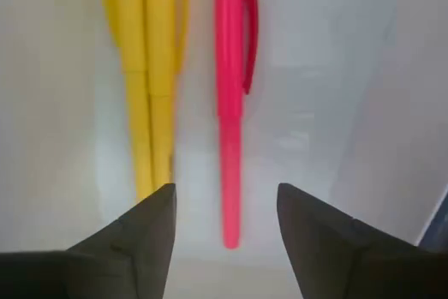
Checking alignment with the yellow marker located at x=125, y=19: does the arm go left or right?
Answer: left
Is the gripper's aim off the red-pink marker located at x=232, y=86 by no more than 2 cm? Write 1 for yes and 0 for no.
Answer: 0
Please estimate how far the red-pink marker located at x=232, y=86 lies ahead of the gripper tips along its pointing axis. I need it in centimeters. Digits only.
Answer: 2.8
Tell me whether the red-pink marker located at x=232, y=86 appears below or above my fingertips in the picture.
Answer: above
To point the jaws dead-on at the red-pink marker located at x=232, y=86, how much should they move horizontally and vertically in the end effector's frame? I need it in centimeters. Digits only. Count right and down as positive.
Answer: (0.3, -3.9)
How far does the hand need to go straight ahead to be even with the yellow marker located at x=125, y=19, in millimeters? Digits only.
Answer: 28
